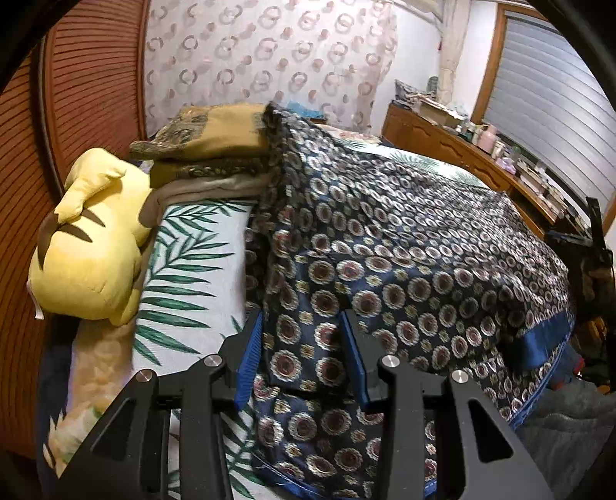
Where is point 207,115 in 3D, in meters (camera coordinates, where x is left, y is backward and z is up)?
(0.125, -0.255, 0.190)

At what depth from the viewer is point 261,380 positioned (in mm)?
102

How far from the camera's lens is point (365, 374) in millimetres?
73

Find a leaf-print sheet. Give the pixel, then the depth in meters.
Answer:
(184, 277), 0.145 meters

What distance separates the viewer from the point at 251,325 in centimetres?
10.3

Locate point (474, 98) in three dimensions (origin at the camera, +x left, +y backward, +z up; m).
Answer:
(-1.507, -1.302, 1.403)

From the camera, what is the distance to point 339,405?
0.101 m

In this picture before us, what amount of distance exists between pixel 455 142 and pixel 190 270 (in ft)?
6.070

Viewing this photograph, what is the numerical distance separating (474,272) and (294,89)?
2087 mm

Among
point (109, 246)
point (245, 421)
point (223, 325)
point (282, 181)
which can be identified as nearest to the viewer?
point (245, 421)

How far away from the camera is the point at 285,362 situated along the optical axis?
10.5 cm

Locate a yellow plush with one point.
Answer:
[89, 246]

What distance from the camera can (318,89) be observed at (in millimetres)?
1673

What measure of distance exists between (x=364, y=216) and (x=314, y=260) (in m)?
0.070

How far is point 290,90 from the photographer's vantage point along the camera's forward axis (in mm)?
1638

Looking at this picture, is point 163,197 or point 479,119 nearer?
point 163,197

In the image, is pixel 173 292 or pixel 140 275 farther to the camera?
pixel 140 275

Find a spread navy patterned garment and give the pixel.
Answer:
[404, 250]

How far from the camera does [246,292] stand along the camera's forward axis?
0.477ft

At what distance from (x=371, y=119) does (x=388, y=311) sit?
2.408 meters
